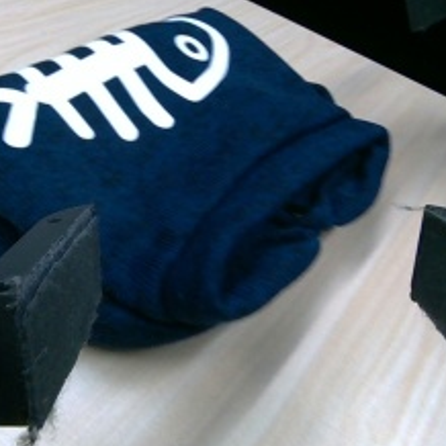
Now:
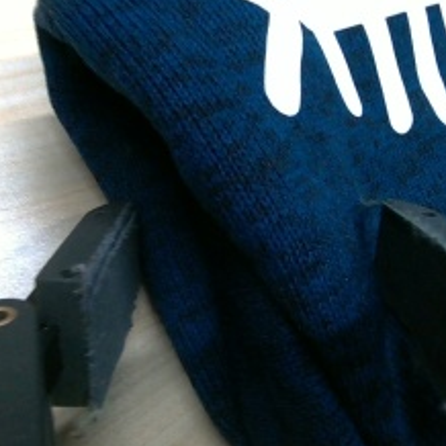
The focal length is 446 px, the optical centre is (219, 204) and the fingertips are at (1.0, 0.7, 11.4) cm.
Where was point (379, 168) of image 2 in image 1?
[116, 162]
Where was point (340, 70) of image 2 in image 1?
[73, 118]
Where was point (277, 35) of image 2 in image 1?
[16, 113]
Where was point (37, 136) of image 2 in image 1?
out of view
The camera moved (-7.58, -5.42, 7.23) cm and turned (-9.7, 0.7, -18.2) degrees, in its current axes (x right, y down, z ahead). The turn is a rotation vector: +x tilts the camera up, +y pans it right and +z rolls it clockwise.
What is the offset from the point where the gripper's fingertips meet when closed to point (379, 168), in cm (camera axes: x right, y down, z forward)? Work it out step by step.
Same point in image 1: (116, 162)
Lens distortion: small
With the camera's turn undone = (116, 162) rotated by (9.7, -0.7, 18.2) degrees = (138, 52)
Shift in x = 138 - 379 = -241 px
Pixels from centre = 138 - 219 = -81 px
Depth = (focal length * move right - pixels from centre * move ahead) / shift = (446 * (-7.58) - (-81) * 7.23) / (-241) = (-3380.68 - (-585.63)) / (-241) = -2795.05 / (-241) = 11.6 cm
Right of the camera = (x - centre x) * depth / focal length = (379 - 219) * 11.6 / 446 = 4.2 cm
Down from the camera = (y - centre y) * depth / focal length = (168 - 204) * 11.6 / 446 = -0.9 cm
Offset = (right, down, depth) - fingertips = (4.2, -0.9, 11.6) - (1.0, 0.7, 11.4) = (3.2, -1.6, 0.2) cm
If I closed now, would that point be between the fingertips? maybe
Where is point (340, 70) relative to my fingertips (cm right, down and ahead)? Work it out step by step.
Same point in image 1: (73, 118)
Lens distortion: small
With the camera's turn undone = (73, 118) rotated by (9.7, -0.7, 18.2) degrees = (107, -9)
Shift in x = 107 - 340 = -233 px
Pixels from centre = 107 - 219 = -112 px
Depth = (focal length * move right - pixels from centre * move ahead) / shift = (446 * (-7.58) - (-112) * 7.23) / (-233) = (-3380.68 - (-809.76)) / (-233) = -2570.92 / (-233) = 11.0 cm
Right of the camera = (x - centre x) * depth / focal length = (340 - 219) * 11.0 / 446 = 3.0 cm
Down from the camera = (y - centre y) * depth / focal length = (70 - 204) * 11.0 / 446 = -3.3 cm
Offset = (right, down, depth) - fingertips = (3.0, -3.3, 11.0) - (1.0, 0.7, 11.4) = (2.0, -4.0, -0.4) cm
If I closed now, would that point be between the fingertips? no
